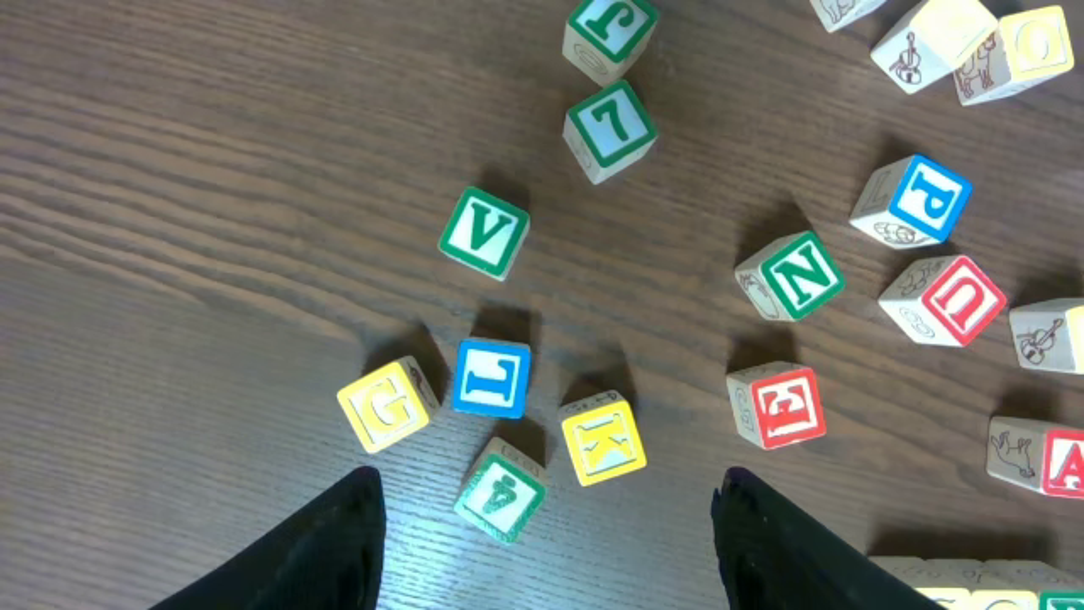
Query: Distance of the yellow-faced cube at (390, 400) from the lens?
Result: roughly 9.1 inches
Query: The green-faced cube at (791, 280): how wide?
Result: roughly 1.5 inches
Query: What's the depth of the green-faced cube at (791, 280) in this frame?
Result: roughly 9.3 inches
